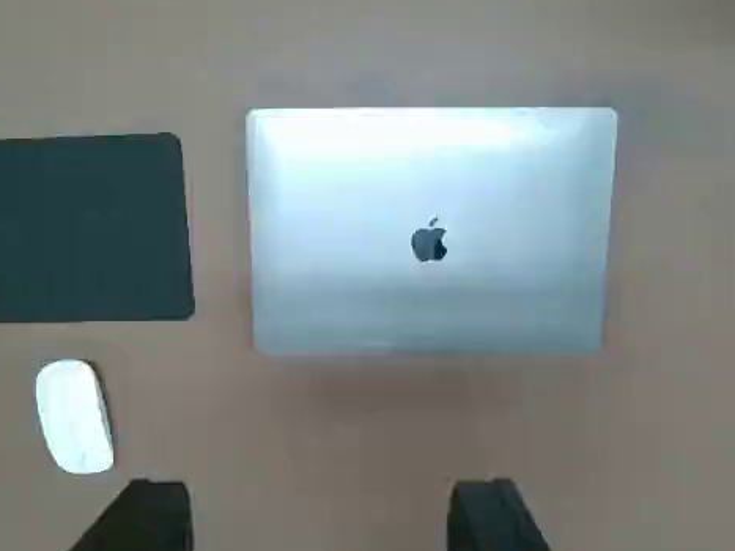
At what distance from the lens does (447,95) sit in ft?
1.675

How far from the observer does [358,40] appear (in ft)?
1.659

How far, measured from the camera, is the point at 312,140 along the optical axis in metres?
0.512

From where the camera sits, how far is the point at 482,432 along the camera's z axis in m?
0.556

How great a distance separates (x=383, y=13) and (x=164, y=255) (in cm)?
27.6

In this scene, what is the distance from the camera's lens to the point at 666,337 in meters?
0.538

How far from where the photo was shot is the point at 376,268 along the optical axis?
0.528 m

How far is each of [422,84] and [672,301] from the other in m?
0.287

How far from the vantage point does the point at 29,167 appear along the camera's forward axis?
527 mm

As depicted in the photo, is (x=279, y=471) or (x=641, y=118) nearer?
(x=641, y=118)

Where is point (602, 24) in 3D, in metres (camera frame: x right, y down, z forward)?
(0.189, -0.202, 0.499)

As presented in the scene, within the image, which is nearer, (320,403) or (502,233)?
(502,233)

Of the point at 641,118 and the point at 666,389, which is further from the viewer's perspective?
the point at 666,389

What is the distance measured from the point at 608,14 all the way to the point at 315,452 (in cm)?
45.2

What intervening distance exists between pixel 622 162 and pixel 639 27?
0.107m

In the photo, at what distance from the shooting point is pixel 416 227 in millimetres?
522

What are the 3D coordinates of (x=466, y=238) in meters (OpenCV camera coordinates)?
(0.084, -0.031, 0.522)

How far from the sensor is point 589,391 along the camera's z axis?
54.8 centimetres

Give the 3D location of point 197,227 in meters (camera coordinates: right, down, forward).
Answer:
(-0.148, -0.042, 0.532)

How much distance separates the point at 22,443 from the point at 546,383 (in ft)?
1.629

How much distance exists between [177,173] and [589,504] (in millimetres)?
484
